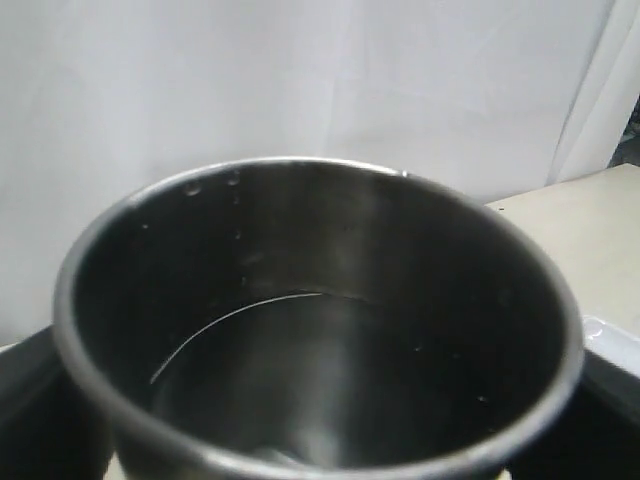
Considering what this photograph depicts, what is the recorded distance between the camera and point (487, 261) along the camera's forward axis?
0.11m

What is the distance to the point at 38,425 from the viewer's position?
0.07 metres

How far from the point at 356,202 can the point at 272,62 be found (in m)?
0.32

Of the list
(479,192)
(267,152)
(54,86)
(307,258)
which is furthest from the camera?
(479,192)

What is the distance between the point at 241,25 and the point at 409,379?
0.33 meters

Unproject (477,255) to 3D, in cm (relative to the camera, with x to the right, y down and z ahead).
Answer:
(3.6, 0.8, 11.1)

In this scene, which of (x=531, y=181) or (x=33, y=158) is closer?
(x=33, y=158)

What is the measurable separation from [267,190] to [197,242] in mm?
22

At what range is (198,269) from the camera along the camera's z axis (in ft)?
0.41

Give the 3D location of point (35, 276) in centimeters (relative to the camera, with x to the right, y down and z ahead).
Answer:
(-21.1, 4.4, 37.2)

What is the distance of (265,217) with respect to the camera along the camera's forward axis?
13.0cm

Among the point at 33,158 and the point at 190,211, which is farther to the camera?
the point at 33,158

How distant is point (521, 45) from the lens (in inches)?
23.83

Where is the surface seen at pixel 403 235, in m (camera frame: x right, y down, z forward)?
(0.022, 0.005, 0.128)

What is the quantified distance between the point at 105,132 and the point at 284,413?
28.9 centimetres

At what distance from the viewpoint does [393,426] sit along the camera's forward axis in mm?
126

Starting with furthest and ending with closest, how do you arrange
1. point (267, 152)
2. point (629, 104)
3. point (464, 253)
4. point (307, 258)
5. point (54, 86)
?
point (629, 104) → point (267, 152) → point (54, 86) → point (307, 258) → point (464, 253)

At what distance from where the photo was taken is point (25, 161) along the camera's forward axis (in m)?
0.33

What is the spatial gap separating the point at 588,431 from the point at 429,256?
0.06 m

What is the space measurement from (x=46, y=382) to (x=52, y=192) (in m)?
0.32

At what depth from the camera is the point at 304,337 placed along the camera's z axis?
0.459ft

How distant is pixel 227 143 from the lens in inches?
16.60

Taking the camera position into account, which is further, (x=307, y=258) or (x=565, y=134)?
(x=565, y=134)
